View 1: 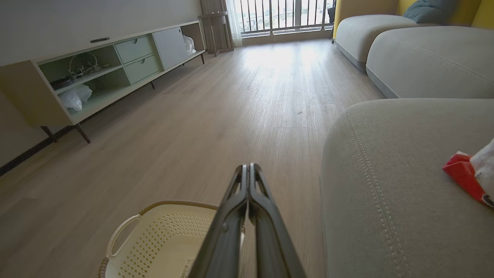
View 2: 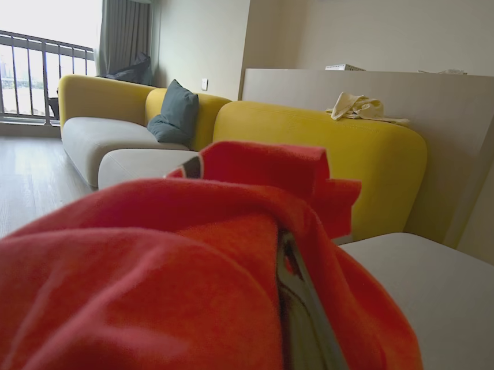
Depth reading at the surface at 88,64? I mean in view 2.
The depth is 3.06 m.
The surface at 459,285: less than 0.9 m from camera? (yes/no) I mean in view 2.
yes
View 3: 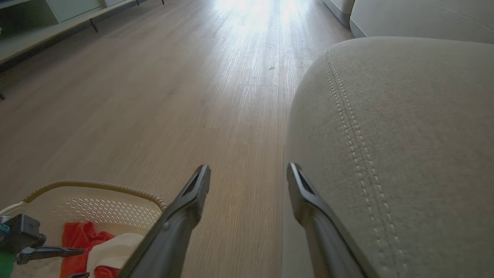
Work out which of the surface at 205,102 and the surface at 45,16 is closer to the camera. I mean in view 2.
It looks like the surface at 205,102 is nearer.
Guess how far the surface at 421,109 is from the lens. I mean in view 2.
The depth is 0.98 m.
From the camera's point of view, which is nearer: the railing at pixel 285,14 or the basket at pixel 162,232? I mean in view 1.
The basket is closest.
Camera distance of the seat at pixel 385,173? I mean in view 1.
0.26 m from the camera.
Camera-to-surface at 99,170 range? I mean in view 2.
Roughly 1.36 m.
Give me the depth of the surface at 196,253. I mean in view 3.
Estimated at 0.40 m.
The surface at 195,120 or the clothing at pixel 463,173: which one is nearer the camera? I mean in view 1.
the clothing at pixel 463,173
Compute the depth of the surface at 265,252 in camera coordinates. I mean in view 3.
Looks like 0.40 m.
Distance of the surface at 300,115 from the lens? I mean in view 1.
Approximately 1.12 m.
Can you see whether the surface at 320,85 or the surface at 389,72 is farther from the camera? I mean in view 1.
The surface at 320,85 is the farther one.
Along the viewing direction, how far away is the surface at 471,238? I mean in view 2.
About 1.04 m from the camera.
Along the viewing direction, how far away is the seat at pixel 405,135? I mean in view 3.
Maybe 0.14 m.
